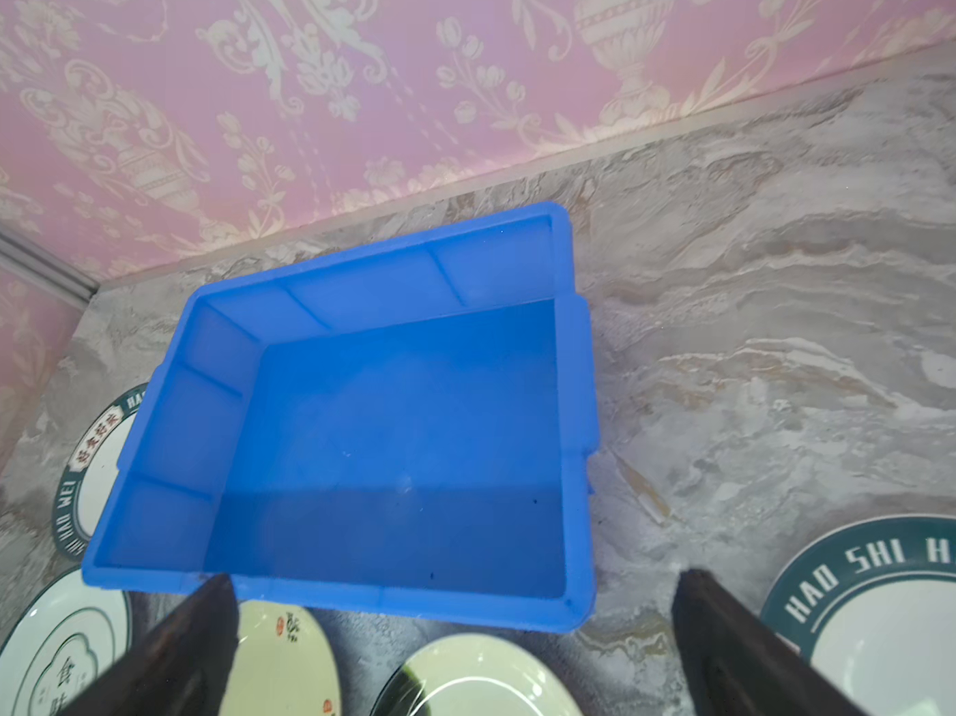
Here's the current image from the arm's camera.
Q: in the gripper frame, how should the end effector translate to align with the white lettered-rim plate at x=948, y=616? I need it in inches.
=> Move the gripper 9.7 in to the right and 5.2 in down.
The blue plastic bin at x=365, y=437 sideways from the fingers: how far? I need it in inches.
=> It's 2.9 in to the left.
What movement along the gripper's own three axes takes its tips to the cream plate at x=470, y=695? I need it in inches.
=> That's 0.5 in to the right, 9.2 in down and 4.0 in forward.
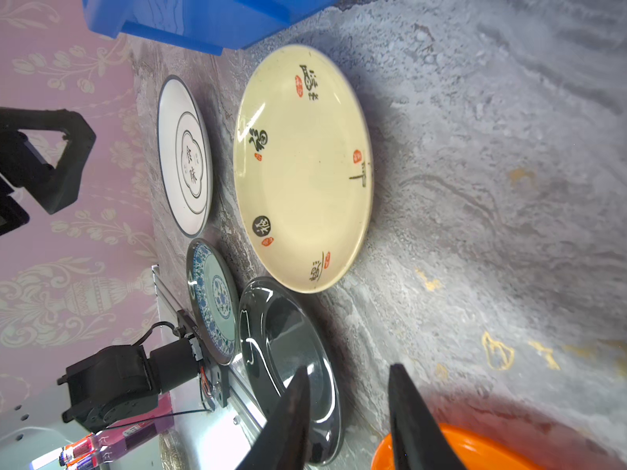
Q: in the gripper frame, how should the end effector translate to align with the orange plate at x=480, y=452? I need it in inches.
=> Move the gripper 2.3 in to the right and 1.9 in down.
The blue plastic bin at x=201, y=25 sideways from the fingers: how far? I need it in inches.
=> It's 3.8 in to the left.
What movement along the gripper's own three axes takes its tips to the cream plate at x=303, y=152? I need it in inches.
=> That's 1.2 in to the left, 1.9 in up and 5.2 in forward.
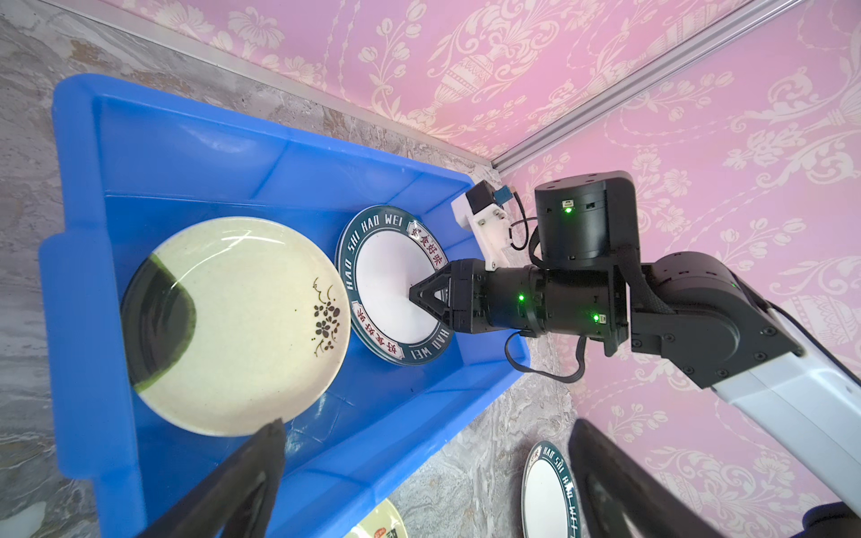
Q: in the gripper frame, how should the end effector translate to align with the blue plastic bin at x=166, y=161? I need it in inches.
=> Move the gripper 6.6 in to the left and 2.2 in up.
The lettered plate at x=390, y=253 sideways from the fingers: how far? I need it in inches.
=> It's 1.6 in to the left.
